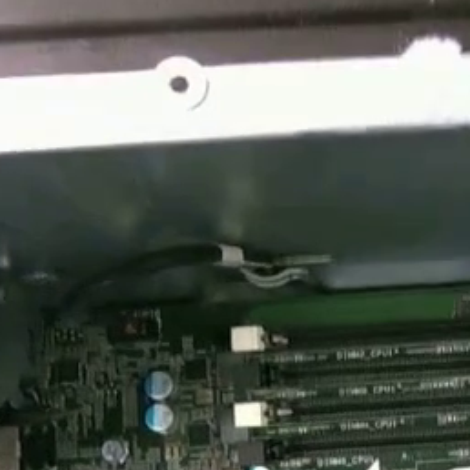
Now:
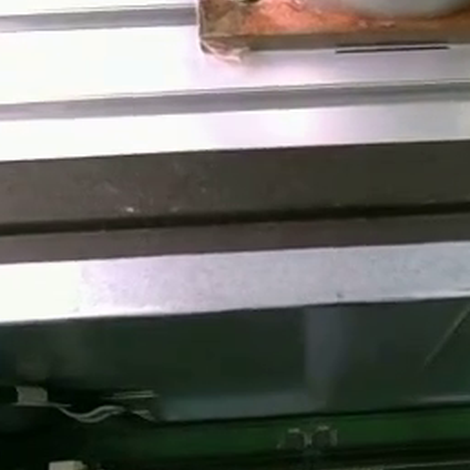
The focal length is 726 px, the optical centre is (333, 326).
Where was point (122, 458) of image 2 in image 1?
[293, 325]
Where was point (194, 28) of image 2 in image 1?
out of view
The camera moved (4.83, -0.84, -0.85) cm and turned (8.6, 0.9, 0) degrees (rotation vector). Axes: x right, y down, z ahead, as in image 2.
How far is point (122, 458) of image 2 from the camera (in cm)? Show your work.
Match in image 1: (293, 325)
Lens distortion: small
Corrected for the turn = (293, 325) rotated by (-8.6, -0.9, 0) degrees = (281, 435)
Parallax in x = 281 - 122 = 159 px
Pixels from centre = 281 - 333 = -52 px
Depth = (focal length * move right - pixels from centre * move ahead) / parallax = (726 * 4.83 - (-52) * (-0.85)) / 159 = (3506.58 - 44.2) / 159 = 3462.38 / 159 = 21.8 cm
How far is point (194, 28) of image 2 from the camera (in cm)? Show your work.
Match in image 1: out of view, so can't triangulate
Estimated depth ≈ 28.1 cm
